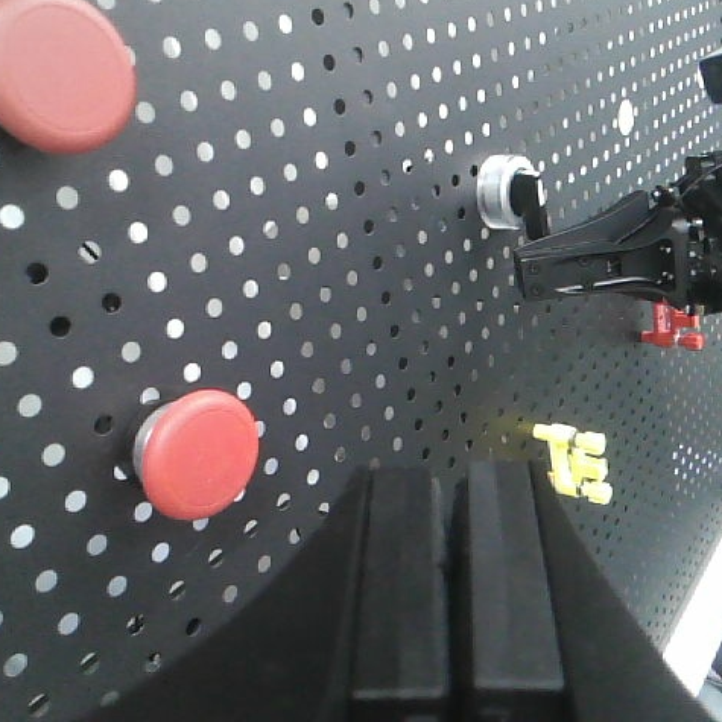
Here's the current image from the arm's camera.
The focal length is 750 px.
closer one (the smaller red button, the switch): The smaller red button.
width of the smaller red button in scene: 4.1 cm.
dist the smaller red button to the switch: 19.7 cm.
